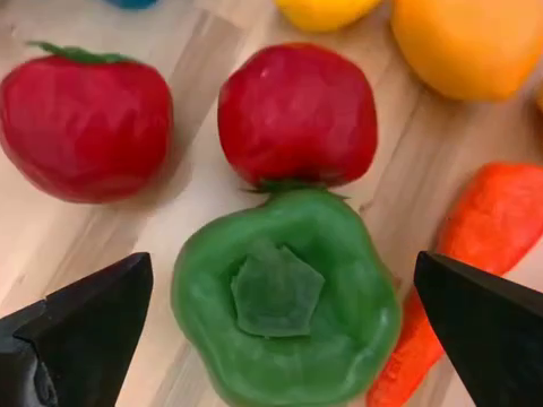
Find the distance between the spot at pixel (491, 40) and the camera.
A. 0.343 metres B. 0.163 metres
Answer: B. 0.163 metres
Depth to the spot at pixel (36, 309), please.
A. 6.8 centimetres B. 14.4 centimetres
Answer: A. 6.8 centimetres
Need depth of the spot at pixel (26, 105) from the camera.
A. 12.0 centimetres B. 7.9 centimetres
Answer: A. 12.0 centimetres
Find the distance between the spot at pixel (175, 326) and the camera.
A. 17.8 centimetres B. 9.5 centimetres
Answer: A. 17.8 centimetres
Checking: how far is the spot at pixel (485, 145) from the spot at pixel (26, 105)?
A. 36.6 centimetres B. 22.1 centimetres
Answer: B. 22.1 centimetres
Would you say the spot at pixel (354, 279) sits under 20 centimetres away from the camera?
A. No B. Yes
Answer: B. Yes
